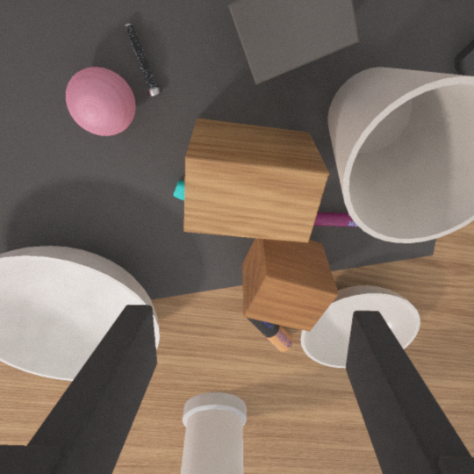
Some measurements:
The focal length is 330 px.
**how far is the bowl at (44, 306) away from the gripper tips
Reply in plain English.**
About 31.4 cm straight-line.

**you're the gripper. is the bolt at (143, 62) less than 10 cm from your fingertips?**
No

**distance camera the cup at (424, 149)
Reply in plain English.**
Around 22.3 cm.

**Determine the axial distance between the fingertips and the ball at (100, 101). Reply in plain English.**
11.6 cm ahead.

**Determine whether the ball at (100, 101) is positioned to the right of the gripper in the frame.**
No

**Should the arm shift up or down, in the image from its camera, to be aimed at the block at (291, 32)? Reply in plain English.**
The answer is up.

